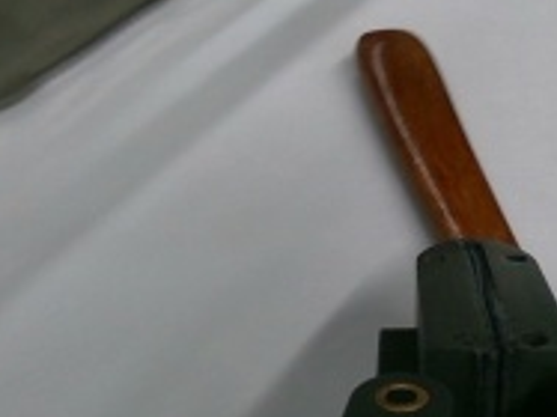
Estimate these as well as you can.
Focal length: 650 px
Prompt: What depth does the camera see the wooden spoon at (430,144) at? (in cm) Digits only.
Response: 12.0

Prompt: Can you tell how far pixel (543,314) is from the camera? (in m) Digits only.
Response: 0.076

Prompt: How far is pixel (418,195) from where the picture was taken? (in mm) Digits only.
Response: 119

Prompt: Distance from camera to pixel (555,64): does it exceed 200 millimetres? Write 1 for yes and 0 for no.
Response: 0

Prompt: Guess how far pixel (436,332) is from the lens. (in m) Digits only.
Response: 0.076

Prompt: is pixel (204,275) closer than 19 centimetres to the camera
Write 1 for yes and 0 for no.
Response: 1

